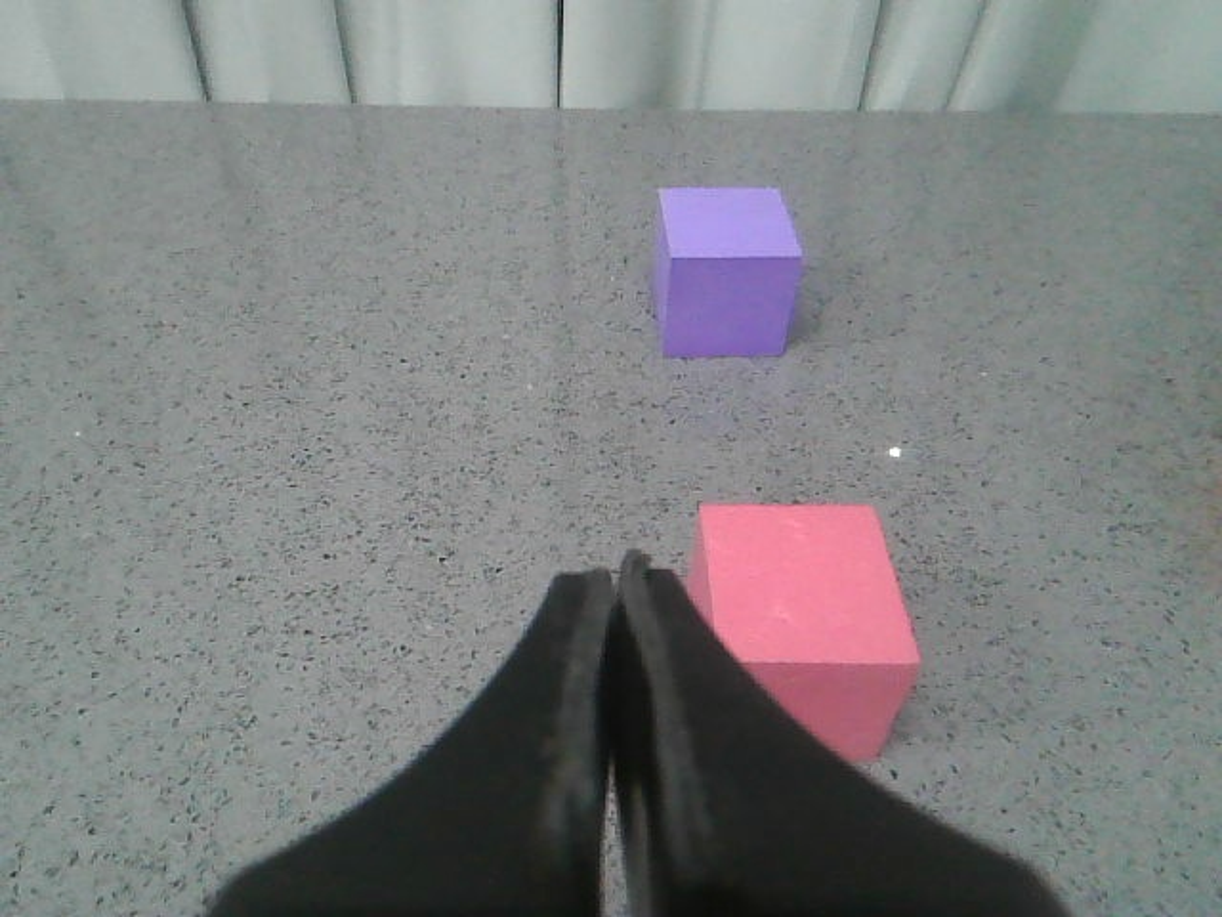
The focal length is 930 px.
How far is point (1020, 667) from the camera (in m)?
0.34
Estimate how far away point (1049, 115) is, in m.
0.66
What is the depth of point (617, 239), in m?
0.54
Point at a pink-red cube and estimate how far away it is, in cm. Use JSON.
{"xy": [795, 587], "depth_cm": 29.1}
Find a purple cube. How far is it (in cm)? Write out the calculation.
Pixel: (728, 256)
Opposite edges: (727, 188), (727, 354)
Span in pixels = 354 - 188 = 166 px
Physical span ~ 8.1 cm
Depth = focal length * physical span / span in pixels = 930 * 8.1 / 166 = 45.4 cm
